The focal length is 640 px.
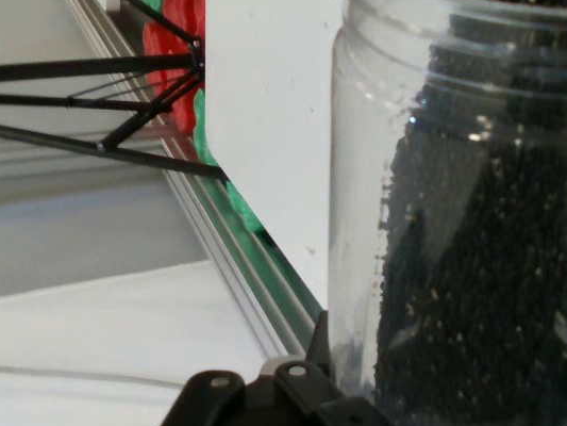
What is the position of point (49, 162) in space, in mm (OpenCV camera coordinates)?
(-383, -83, 1078)

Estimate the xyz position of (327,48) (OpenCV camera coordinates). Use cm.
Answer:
(3.3, -12.3, 48.6)

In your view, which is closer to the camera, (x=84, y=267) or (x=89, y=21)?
(x=84, y=267)

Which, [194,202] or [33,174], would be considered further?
[33,174]

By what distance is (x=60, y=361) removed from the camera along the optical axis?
75.0cm

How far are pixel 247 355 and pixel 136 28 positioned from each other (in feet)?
2.707

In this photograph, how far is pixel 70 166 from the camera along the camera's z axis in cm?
107.8

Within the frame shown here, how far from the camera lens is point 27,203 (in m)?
0.992

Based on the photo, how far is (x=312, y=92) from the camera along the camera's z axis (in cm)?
51.9

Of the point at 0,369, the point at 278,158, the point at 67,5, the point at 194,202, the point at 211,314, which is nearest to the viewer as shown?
the point at 278,158

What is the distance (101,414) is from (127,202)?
0.409 m

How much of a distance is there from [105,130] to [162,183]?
0.482 ft

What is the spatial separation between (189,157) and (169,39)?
0.200 m

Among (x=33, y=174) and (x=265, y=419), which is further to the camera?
(x=33, y=174)

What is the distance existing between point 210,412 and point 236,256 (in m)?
0.721

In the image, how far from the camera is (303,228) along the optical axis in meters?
0.575

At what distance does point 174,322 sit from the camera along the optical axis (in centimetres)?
82.0

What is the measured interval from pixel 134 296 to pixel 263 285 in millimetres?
188

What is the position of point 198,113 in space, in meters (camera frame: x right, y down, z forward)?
(-0.129, -0.151, 0.984)

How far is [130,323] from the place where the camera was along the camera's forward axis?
2.669 ft

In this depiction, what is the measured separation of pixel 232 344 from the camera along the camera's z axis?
794 millimetres

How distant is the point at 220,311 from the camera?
0.843 m

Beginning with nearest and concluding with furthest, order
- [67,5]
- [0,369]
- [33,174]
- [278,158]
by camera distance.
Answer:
1. [278,158]
2. [0,369]
3. [33,174]
4. [67,5]
